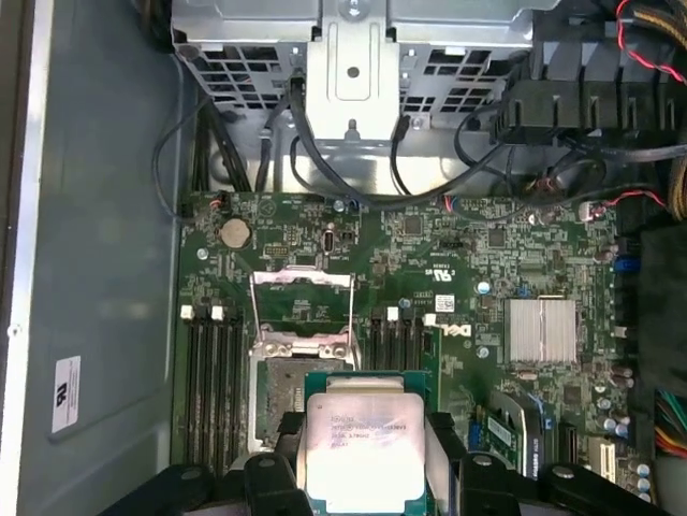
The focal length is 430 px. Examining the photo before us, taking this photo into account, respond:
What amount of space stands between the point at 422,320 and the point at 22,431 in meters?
0.21

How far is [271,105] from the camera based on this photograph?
0.30m

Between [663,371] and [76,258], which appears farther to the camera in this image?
[663,371]

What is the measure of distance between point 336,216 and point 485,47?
0.14 meters

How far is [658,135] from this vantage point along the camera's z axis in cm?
22.9

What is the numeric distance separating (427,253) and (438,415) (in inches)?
6.22

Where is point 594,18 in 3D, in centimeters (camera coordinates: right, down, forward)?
(13.3, -12.8, 22.1)

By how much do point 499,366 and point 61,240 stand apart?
10.36 inches

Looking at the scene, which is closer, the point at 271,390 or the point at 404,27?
the point at 404,27

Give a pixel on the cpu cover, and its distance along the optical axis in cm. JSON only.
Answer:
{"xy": [301, 274], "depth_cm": 24.7}

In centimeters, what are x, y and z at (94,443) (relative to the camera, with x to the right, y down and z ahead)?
(-11.9, 8.8, 20.5)

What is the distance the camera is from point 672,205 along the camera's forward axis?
25.1 cm

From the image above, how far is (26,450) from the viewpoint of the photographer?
0.16 m

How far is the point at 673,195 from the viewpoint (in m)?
0.25

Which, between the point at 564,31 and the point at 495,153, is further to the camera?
the point at 495,153

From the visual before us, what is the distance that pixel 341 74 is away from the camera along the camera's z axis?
220 mm

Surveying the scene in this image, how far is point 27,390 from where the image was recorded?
0.15 meters

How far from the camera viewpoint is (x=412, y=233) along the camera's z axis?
0.30 metres
